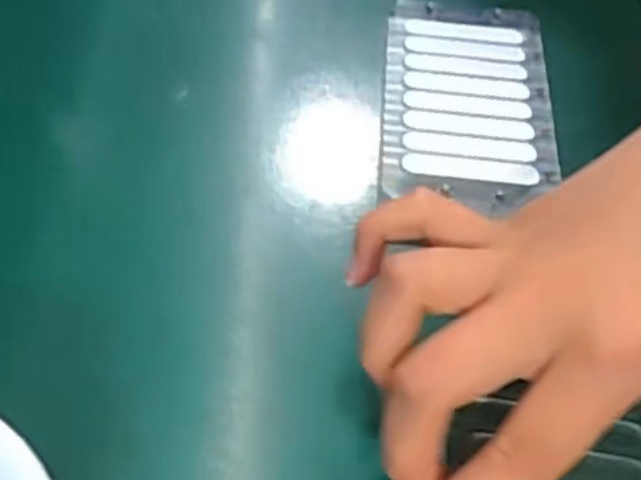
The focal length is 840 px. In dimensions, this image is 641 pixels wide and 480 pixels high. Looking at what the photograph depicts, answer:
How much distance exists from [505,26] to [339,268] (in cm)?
13.7

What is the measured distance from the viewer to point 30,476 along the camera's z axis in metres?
0.17

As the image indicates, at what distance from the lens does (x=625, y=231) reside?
23.0 centimetres

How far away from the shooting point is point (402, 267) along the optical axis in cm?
23.0

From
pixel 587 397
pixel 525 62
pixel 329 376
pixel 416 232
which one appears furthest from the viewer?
pixel 329 376

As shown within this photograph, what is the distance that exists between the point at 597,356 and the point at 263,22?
0.24 meters

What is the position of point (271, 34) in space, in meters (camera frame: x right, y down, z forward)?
(-0.023, -0.097, 0.393)

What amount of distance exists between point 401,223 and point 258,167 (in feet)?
0.53

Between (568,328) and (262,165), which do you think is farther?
(262,165)

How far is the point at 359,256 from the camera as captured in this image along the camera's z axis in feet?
0.85

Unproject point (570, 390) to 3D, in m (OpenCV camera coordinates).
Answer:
(0.064, 0.039, 0.217)

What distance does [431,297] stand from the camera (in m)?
0.23

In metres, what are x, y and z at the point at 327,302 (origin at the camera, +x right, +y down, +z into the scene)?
(0.003, 0.030, 0.406)

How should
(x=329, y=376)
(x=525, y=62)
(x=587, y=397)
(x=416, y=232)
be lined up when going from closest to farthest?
(x=587, y=397) → (x=416, y=232) → (x=525, y=62) → (x=329, y=376)

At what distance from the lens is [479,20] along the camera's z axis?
372 mm

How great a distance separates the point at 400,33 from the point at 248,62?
0.251 feet

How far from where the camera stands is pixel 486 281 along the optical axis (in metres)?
0.23

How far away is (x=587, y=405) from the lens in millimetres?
217

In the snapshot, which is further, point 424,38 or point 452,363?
point 424,38

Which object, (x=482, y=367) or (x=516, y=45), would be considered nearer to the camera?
(x=482, y=367)

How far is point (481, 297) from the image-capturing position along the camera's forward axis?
234 millimetres

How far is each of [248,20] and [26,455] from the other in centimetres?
27.1
